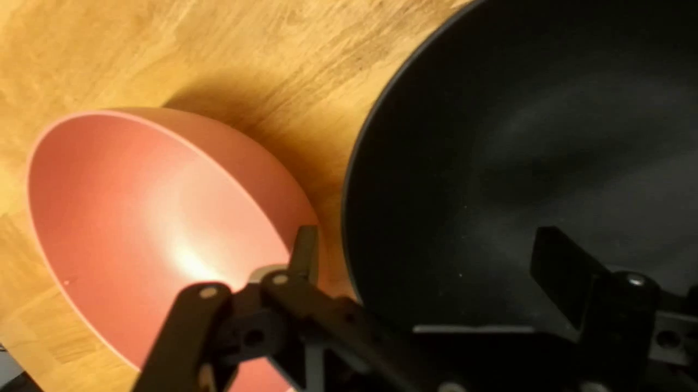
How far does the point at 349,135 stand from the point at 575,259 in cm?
11.6

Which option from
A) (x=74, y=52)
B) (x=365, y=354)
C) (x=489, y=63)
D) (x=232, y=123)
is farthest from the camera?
(x=74, y=52)

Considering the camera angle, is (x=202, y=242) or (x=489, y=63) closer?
(x=489, y=63)

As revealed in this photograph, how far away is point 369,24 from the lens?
0.583 ft

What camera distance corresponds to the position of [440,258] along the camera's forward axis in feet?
0.630

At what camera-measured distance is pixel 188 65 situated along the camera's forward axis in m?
0.221

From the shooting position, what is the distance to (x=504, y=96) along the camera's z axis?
164 millimetres

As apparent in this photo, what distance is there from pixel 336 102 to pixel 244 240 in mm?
111

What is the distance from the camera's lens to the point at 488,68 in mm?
149

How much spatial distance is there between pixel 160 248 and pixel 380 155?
0.195m

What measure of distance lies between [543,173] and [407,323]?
0.090 metres

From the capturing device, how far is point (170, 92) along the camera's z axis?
0.764 feet

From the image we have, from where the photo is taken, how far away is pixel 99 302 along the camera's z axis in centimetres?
24.8

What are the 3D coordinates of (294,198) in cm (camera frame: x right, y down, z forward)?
(-2.7, 0.0, 19.0)

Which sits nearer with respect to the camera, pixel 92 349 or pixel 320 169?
pixel 320 169

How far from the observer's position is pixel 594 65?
151mm

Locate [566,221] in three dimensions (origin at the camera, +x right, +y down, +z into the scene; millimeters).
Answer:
(98, 11, 183)

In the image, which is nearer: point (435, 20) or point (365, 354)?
point (365, 354)

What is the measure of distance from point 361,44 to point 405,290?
4.47 inches

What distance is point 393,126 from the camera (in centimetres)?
14.5

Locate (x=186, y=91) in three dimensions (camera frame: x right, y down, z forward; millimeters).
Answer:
(-94, -61, 228)

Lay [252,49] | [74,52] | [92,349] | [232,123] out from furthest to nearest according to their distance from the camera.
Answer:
[92,349] > [74,52] > [232,123] > [252,49]

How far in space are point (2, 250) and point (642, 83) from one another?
51.7 cm
